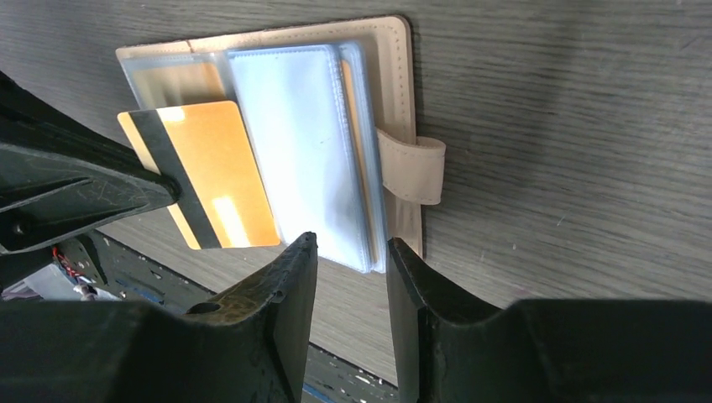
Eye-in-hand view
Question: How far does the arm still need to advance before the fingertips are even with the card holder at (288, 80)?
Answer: approx. 3.8 centimetres

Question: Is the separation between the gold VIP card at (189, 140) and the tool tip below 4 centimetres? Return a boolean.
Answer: false

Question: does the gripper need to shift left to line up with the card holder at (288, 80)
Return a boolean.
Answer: true

